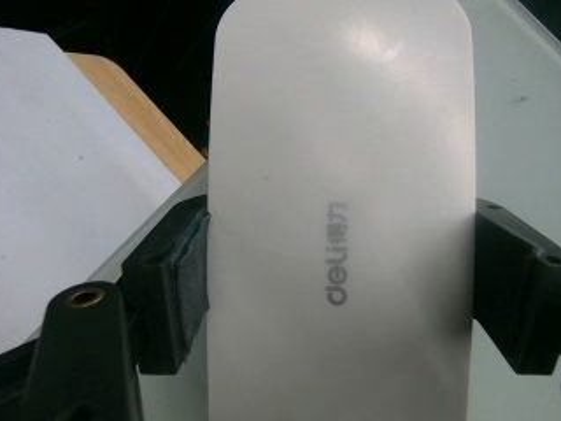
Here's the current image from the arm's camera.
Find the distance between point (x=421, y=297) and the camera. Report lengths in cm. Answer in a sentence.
Its depth is about 8.4 cm.
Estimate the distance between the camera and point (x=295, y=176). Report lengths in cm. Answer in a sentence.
It's roughly 8.7 cm from the lens.
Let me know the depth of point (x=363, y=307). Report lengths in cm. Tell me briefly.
Estimated at 8.5 cm.
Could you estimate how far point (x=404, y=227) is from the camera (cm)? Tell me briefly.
Maybe 8.5 cm.
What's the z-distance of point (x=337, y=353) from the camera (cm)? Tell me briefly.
Depth: 8.6 cm.
